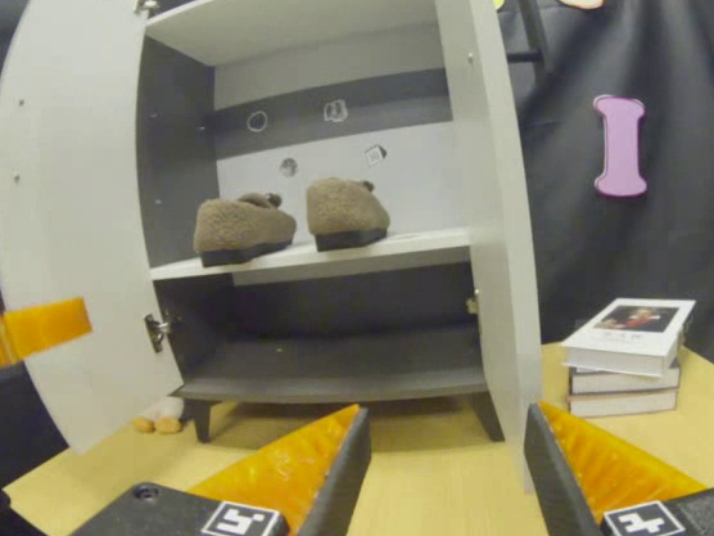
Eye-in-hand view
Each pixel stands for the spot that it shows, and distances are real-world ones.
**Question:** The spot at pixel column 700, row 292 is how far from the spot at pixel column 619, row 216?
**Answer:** 34 cm

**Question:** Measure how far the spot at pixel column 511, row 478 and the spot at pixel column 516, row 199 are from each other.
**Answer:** 41 cm

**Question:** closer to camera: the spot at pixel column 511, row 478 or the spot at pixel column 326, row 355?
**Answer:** the spot at pixel column 511, row 478

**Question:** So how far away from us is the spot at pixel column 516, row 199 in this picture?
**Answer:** 21 cm

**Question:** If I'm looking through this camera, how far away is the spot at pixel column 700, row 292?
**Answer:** 80 cm

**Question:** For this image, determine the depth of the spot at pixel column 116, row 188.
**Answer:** 51 cm

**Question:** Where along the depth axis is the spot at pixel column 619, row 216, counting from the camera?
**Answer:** 85 cm

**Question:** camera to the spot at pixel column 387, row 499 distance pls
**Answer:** 44 cm

